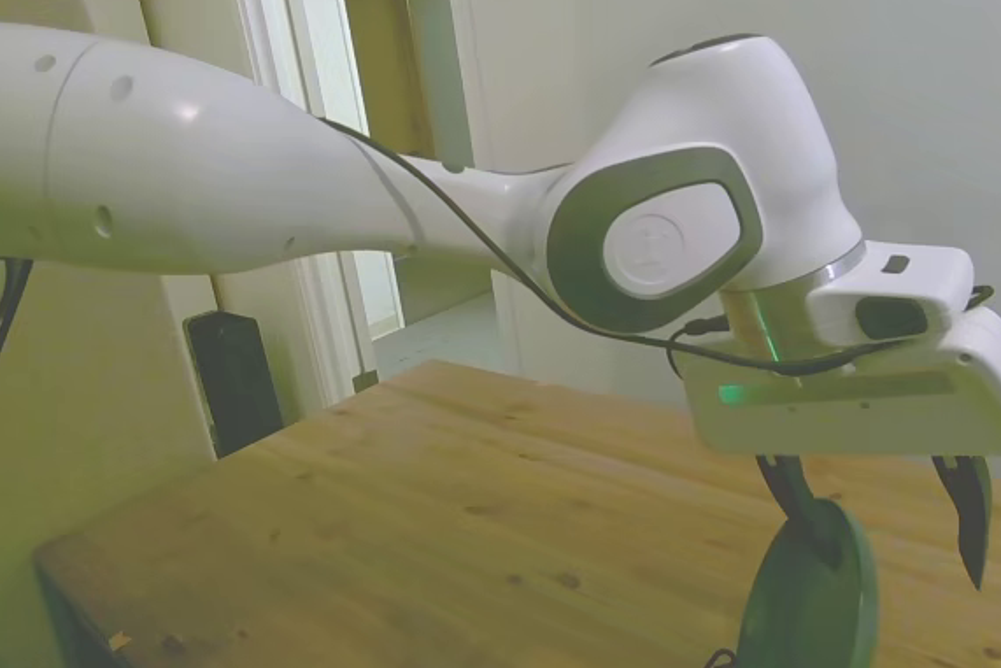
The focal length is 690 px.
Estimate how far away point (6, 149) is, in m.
0.286
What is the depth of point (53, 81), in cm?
29.1
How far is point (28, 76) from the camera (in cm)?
29.0
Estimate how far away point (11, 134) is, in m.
0.285
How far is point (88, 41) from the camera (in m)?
0.312
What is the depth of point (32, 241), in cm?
31.1
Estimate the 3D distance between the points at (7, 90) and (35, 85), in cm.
1.0
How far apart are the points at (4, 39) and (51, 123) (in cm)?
4.9
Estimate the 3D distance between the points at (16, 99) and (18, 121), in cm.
1.0
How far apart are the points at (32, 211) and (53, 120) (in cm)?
4.1
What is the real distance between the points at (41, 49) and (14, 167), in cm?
5.4
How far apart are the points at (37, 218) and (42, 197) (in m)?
0.012
